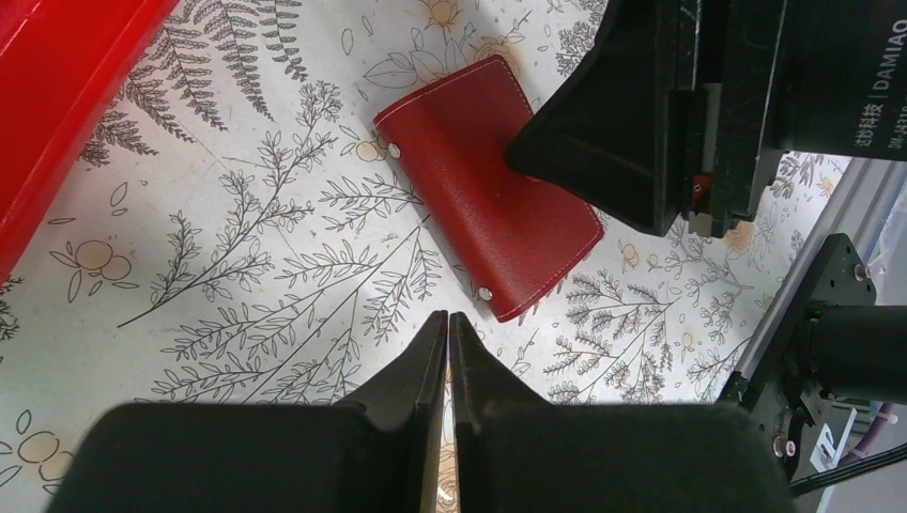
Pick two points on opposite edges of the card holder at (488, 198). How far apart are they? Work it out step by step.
Actual size ~ 10.4 cm
Edges: (432, 82), (557, 282)
Apparent size = sqrt((557 - 432)**2 + (282 - 82)**2) = 236 px
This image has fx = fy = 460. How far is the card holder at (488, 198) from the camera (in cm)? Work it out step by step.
Depth = focal length * actual size / apparent size = 460 * 10.4 / 236 = 20.3 cm
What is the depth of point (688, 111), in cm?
12.8
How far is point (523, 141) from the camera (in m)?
0.191
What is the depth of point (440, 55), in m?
0.221
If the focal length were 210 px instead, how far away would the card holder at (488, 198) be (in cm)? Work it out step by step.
Depth = focal length * actual size / apparent size = 210 * 10.4 / 236 = 9.3 cm
